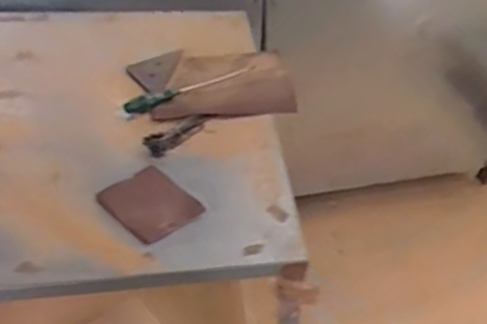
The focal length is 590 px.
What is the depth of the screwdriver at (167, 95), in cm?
114.0
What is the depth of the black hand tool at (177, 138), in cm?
104.8
